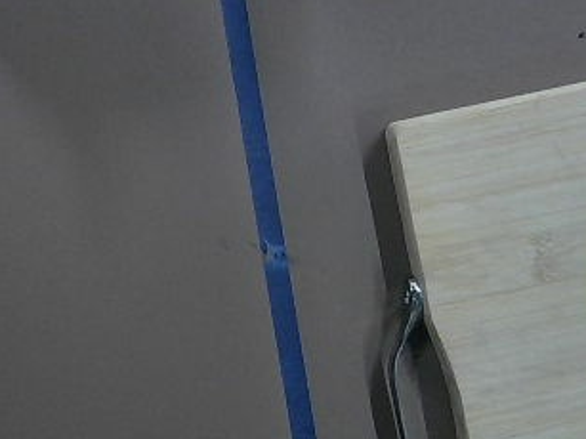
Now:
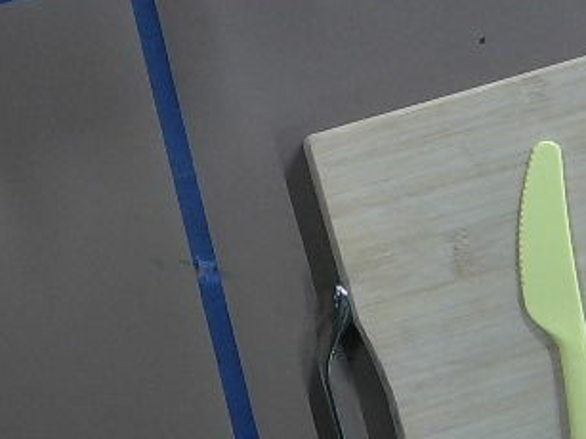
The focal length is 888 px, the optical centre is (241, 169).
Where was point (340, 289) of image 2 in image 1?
[414, 285]
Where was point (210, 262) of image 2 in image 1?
[279, 247]
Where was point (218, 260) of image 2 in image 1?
[287, 245]
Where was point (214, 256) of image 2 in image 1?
[283, 241]
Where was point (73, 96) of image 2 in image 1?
[148, 63]
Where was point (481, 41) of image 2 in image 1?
[580, 35]
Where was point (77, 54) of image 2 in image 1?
[155, 19]
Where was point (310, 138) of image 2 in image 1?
[394, 126]
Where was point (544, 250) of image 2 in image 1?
out of view
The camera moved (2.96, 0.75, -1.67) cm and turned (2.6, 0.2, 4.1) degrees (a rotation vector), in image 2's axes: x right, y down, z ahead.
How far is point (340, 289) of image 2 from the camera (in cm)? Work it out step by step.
Same point in image 1: (414, 285)
Lens distortion: small
Corrected for the turn = (414, 285) rotated by (-2.6, -0.2, -4.1) degrees = (421, 313)
Shift in x = 421 − 340 = 81 px
Pixels from centre = 421 − 241 = 180 px
Depth = (focal length × move right − pixels from centre × move ahead) / shift = (888 × 2.96 − 180 × (-1.67)) / 81 = (2628.48 − (-300.6)) / 81 = 2929.08 / 81 = 36.2 cm
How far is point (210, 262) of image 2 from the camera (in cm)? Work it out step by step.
Same point in image 1: (279, 247)
Lens distortion: small
Corrected for the turn = (279, 247) rotated by (-2.6, -0.2, -4.1) degrees = (283, 285)
Shift in x = 283 − 210 = 73 px
Pixels from centre = 283 − 241 = 42 px
Depth = (focal length × move right − pixels from centre × move ahead) / shift = (888 × 2.96 − 42 × (-1.67)) / 73 = (2628.48 − (-70.14)) / 73 = 2698.62 / 73 = 37.0 cm
